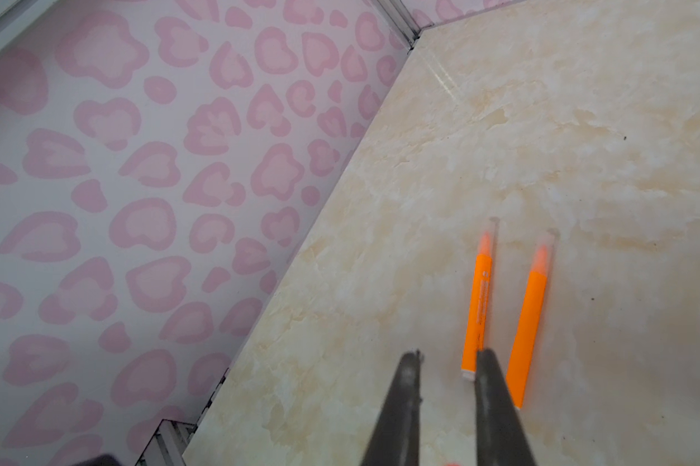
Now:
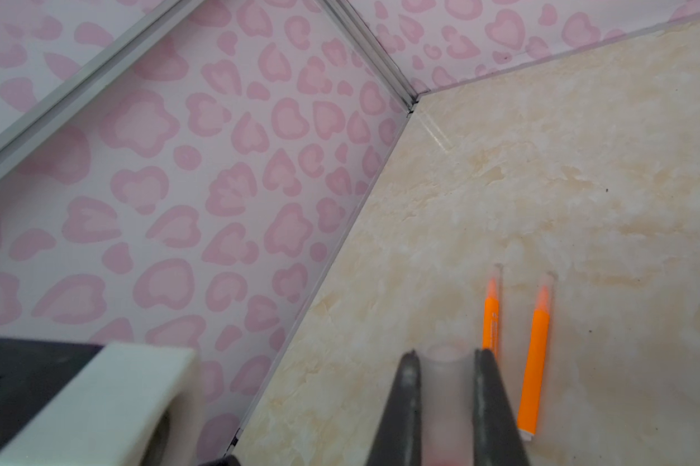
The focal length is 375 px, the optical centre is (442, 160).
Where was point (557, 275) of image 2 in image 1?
[559, 234]
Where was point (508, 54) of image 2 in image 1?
out of view
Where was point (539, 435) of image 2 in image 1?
[526, 410]
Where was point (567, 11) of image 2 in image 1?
out of view
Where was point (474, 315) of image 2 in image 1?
[464, 271]
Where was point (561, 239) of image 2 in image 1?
[567, 193]
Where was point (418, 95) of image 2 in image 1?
[420, 29]
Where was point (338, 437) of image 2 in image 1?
[317, 388]
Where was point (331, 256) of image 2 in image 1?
[324, 201]
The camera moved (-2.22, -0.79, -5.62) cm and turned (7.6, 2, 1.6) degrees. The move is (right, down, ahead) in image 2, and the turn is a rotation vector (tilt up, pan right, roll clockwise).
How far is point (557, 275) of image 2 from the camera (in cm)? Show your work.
In image 1: (559, 234)
Lens distortion: small, but non-square pixels can throw off triangulation
Depth by eye ≈ 38.3 cm
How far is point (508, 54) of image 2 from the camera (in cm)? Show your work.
In image 1: out of view, so can't triangulate
Depth by eye ≈ 69.3 cm
